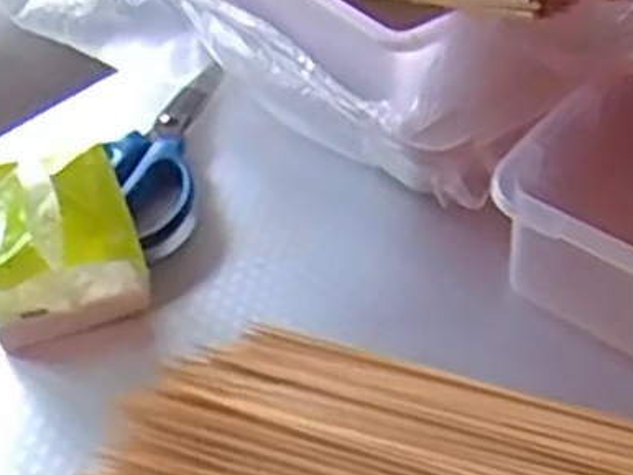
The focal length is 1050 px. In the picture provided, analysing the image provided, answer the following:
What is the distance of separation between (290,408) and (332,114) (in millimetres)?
208

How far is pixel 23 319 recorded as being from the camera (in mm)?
580

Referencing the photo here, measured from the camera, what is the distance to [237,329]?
0.608 metres

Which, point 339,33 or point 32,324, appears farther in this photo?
point 339,33

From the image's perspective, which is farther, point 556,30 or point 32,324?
point 556,30

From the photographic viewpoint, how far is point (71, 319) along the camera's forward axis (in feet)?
1.919

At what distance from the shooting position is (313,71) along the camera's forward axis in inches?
26.30

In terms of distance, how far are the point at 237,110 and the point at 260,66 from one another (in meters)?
0.046

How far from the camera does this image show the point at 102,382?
576mm

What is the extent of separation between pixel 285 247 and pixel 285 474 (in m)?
0.180

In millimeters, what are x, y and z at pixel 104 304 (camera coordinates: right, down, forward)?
(-117, 38, 588)

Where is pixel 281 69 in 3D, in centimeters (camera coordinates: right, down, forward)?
(-2.2, -11.0, 69.4)

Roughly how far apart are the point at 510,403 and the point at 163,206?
0.258 meters

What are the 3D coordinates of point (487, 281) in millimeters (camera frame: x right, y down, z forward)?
(103, 27, 625)

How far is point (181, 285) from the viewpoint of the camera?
0.639m

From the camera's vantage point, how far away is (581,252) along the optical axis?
551mm

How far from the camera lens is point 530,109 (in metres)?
0.660

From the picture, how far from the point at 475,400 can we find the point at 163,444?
6.53 inches

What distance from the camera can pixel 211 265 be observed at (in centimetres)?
65.2

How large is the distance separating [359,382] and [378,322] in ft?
0.203
